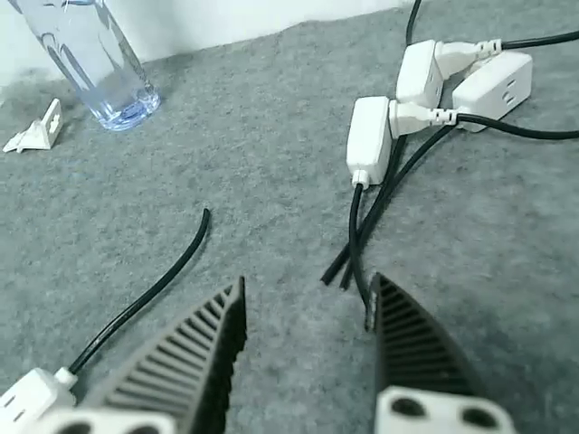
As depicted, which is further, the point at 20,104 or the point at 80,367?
the point at 20,104

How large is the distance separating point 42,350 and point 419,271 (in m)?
0.221

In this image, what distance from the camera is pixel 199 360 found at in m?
0.089

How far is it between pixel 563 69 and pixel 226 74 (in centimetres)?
27.3

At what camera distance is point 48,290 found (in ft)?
0.892

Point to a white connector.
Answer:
(33, 398)

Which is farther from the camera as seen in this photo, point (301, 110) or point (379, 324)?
point (301, 110)

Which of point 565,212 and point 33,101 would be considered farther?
point 33,101

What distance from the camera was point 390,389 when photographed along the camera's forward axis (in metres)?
0.082

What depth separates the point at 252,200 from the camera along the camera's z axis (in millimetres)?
275

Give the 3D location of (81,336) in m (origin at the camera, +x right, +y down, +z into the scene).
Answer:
(-0.121, 0.070, 0.241)

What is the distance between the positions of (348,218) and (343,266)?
0.111 ft

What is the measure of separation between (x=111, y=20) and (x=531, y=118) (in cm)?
31.9

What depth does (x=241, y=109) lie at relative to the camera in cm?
34.7

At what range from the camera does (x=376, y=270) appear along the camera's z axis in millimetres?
216

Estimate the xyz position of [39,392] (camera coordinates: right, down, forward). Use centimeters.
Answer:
(-12.4, 8.8, 20.5)

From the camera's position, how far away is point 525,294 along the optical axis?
188 millimetres

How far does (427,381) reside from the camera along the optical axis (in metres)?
0.084
